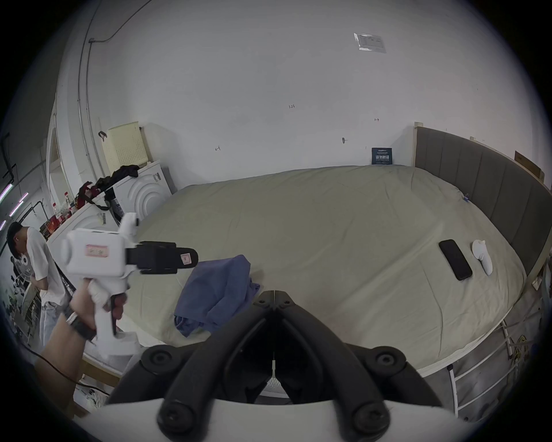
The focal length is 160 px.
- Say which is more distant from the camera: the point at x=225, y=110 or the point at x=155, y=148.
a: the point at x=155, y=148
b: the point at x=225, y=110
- a
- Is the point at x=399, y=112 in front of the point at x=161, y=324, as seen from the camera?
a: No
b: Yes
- a
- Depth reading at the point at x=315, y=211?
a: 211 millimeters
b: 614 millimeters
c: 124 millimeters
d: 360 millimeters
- b
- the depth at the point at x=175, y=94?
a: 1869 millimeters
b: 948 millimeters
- b
